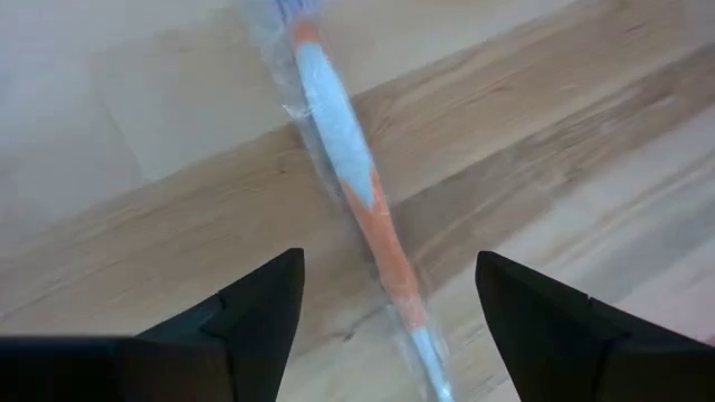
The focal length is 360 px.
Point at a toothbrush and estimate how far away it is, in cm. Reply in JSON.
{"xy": [341, 134], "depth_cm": 13.4}
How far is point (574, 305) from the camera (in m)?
0.07
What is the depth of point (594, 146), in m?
0.16
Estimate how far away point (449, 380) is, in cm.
14.5
